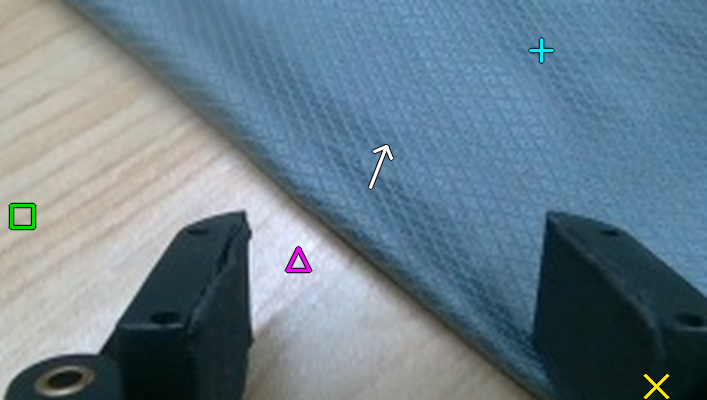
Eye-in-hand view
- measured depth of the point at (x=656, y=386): 66 mm
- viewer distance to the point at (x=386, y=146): 131 mm
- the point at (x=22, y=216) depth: 124 mm
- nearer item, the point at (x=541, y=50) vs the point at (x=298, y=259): the point at (x=298, y=259)
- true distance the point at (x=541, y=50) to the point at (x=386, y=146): 43 mm
